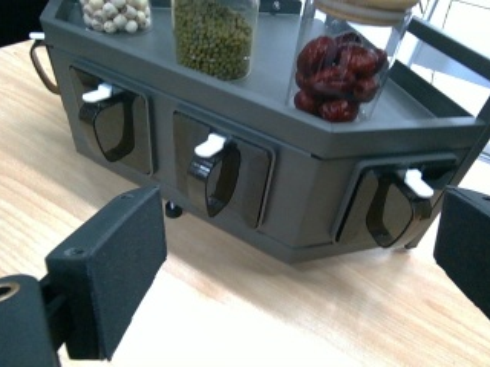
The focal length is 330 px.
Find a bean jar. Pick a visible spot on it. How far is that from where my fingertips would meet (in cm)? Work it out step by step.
Where the fingertips would meet: pixel (296, 202), depth ~ 11.2 cm
Bean jar: pixel (112, 16), depth ~ 29.4 cm
Ahead = object depth - fingertip depth = 29.4 - 11.2 = 18.2 cm
Right of the fingertips ~ -14.9 cm
Down from the fingertips ~ -15.5 cm
Distance = sqrt(ahead**2 + right**2 + down**2) = sqrt(18.2**2 + (-14.9)**2 + (-15.5)**2) = 28.2 cm
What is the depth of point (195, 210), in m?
0.303
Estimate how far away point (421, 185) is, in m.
0.223
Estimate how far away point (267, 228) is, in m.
0.265
